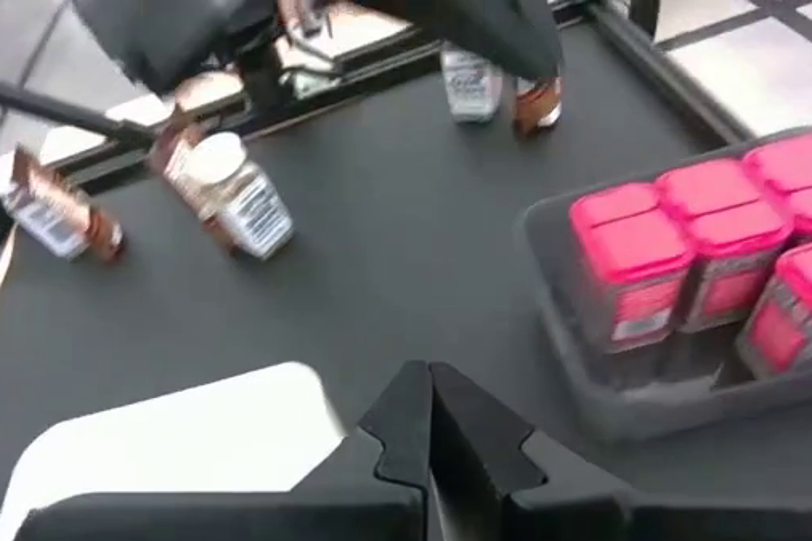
Q: If this photo were flipped top-to-bottom, on which side of centre would the pink box located at 634,272 be: left or right?
A: Right
Q: Which half of the picture (left or right) would you mask so that the pink box located at 634,272 disappears?
A: Right
